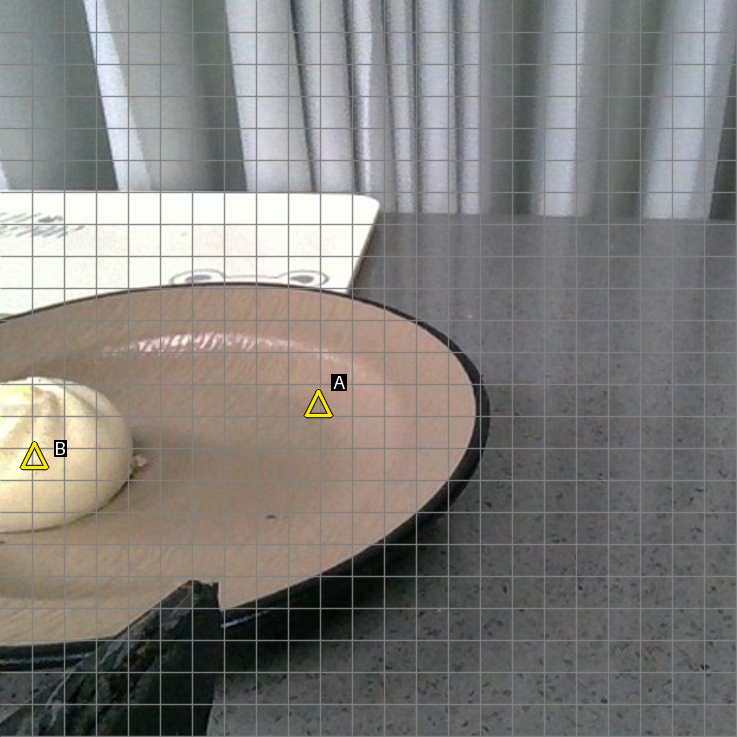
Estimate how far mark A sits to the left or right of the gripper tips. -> 0.063 m to the left
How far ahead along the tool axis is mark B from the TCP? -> 0.125 m
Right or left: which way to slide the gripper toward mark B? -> Left
